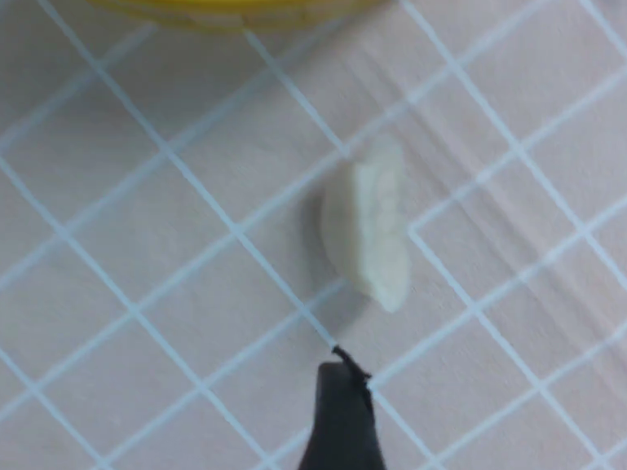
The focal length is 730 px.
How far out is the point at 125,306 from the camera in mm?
274

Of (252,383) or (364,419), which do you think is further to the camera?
(252,383)

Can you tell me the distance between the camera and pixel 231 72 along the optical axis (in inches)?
10.61

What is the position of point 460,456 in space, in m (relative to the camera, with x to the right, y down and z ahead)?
(0.056, 0.086, 0.293)

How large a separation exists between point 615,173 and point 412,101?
0.264ft

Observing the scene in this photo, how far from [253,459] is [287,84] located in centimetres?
14.5

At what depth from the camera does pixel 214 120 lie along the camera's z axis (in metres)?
0.27

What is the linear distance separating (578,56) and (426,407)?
0.14m

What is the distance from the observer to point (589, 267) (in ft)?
0.95

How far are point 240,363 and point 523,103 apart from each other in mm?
144

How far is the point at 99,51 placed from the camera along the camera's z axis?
0.26 metres

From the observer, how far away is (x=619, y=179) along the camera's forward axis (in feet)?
0.94

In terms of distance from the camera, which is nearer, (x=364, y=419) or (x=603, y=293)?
(x=364, y=419)

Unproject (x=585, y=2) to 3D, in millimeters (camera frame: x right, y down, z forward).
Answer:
(99, -86, 282)

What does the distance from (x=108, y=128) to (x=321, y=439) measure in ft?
0.66

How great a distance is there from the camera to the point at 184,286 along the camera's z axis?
27.5 centimetres

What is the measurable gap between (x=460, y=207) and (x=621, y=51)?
81 mm

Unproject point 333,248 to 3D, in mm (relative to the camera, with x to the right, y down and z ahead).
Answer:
(8, 5, 278)

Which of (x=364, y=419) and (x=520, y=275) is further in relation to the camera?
(x=520, y=275)

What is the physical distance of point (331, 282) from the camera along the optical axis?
11.05 inches

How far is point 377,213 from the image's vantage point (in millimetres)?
277
